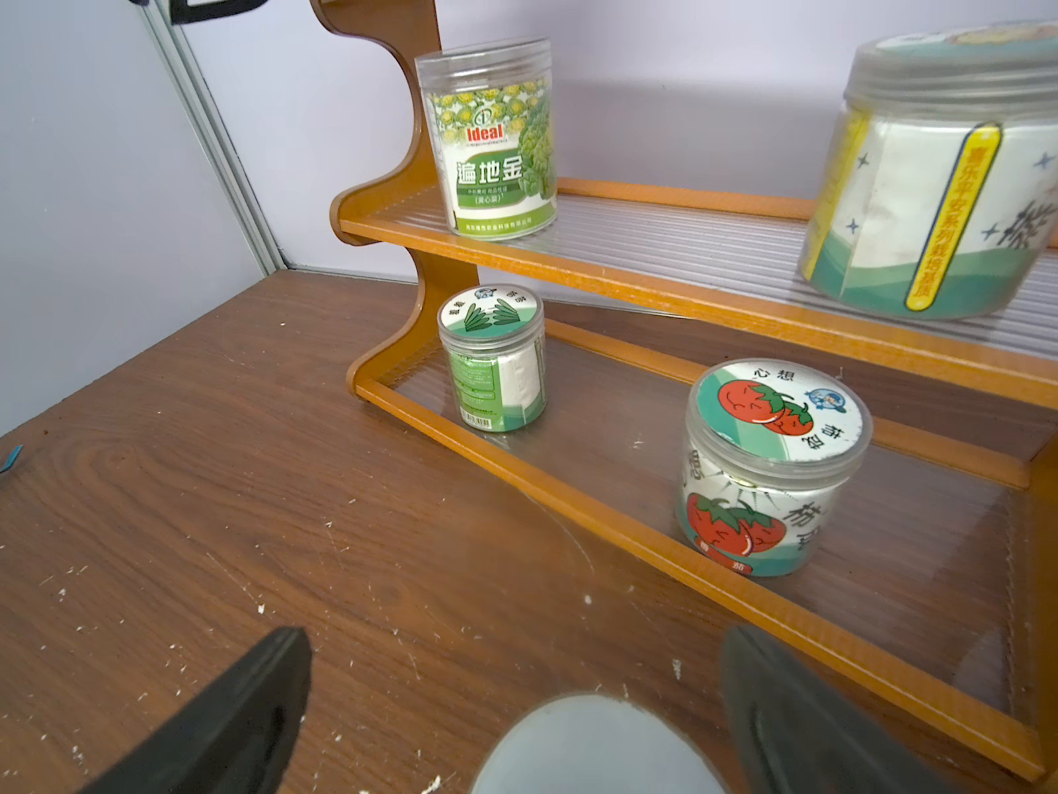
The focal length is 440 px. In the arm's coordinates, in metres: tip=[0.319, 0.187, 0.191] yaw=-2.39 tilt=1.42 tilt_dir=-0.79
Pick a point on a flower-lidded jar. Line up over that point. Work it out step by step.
Flower-lidded jar: pixel (954, 171)
Going straight down, the gripper lands at: (532, 782)
Offset right in the picture ~ 0.170 m
Offset up in the picture ~ 0.127 m
Picture right, in the arm's axes = (cos(yaw), sin(yaw)) = (cos(-2.39), sin(-2.39)) = (-0.731, -0.683)
Picture up, in the arm's axes = (-sin(yaw), cos(yaw)) = (0.683, -0.731)
Move = offset right * picture right + offset up * picture up = 0.170 * (-0.731, -0.683) + 0.127 * (0.683, -0.731) = (-0.038, -0.209) m
Goal = tip + move = (0.319, 0.187) + (-0.038, -0.209) = (0.281, -0.022) m
Length of the move = sqrt((-0.038)**2 + (-0.209)**2) = 0.212 m
Already lined up (within 0.02 m)? 0.212 >= 0.02, so no
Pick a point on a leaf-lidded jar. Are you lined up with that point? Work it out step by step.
Leaf-lidded jar: pixel (490, 356)
Going straight down, the gripper lands at: (532, 782)
Offset right in the picture ~ -0.016 m
Offset up in the picture ~ 0.235 m
Picture right, in the arm's axes = (cos(yaw), sin(yaw)) = (cos(-2.39), sin(-2.39)) = (-0.731, -0.683)
Picture up, in the arm's axes = (-sin(yaw), cos(yaw)) = (0.683, -0.731)
Move = offset right * picture right + offset up * picture up = -0.016 * (-0.731, -0.683) + 0.235 * (0.683, -0.731) = (0.172, -0.161) m
Goal = tip + move = (0.319, 0.187) + (0.172, -0.161) = (0.491, 0.026) m
Length of the move = sqrt(0.172**2 + (-0.161)**2) = 0.236 m
Lined up (within 0.02 m)? 0.236 >= 0.02, so no
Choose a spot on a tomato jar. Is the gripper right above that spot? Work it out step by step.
Tomato jar: pixel (768, 466)
Going straight down, the gripper lands at: (532, 782)
Offset right in the picture ~ 0.119 m
Offset up in the picture ~ 0.109 m
Picture right, in the arm's axes = (cos(yaw), sin(yaw)) = (cos(-2.39), sin(-2.39)) = (-0.731, -0.683)
Picture up, in the arm's axes = (-sin(yaw), cos(yaw)) = (0.683, -0.731)
Move = offset right * picture right + offset up * picture up = 0.119 * (-0.731, -0.683) + 0.109 * (0.683, -0.731) = (-0.013, -0.161) m
Goal = tip + move = (0.319, 0.187) + (-0.013, -0.161) = (0.306, 0.026) m
Length of the move = sqrt((-0.013)**2 + (-0.161)**2) = 0.162 m
Lined up (within 0.02 m)? 0.162 >= 0.02, so no
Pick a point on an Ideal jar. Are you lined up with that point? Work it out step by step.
Ideal jar: pixel (490, 137)
Going straight down, the gripper lands at: (532, 782)
Offset right in the picture ~ 0.004 m
Offset up in the picture ~ 0.253 m
Picture right, in the arm's axes = (cos(yaw), sin(yaw)) = (cos(-2.39), sin(-2.39)) = (-0.731, -0.683)
Picture up, in the arm's axes = (-sin(yaw), cos(yaw)) = (0.683, -0.731)
Move = offset right * picture right + offset up * picture up = 0.004 * (-0.731, -0.683) + 0.253 * (0.683, -0.731) = (0.170, -0.188) m
Goal = tip + move = (0.319, 0.187) + (0.170, -0.188) = (0.489, -0.001) m
Length of the move = sqrt(0.170**2 + (-0.188)**2) = 0.253 m
Lined up (within 0.02 m)? 0.253 >= 0.02, so no
